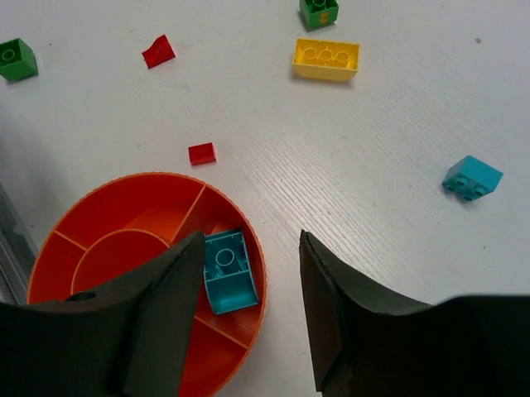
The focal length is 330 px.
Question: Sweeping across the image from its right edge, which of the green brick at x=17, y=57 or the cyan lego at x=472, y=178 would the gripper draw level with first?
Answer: the cyan lego

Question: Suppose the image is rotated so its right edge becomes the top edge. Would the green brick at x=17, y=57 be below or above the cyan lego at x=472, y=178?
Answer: below

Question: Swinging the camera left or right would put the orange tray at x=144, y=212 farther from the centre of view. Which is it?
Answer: right

